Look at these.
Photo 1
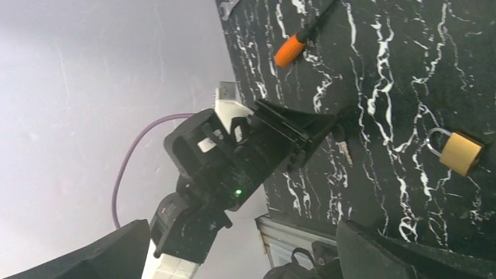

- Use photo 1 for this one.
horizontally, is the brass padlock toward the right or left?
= right
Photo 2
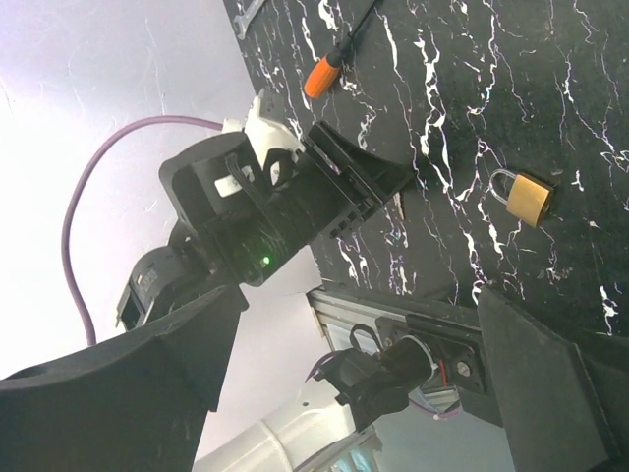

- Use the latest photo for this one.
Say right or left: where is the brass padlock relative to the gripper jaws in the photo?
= right
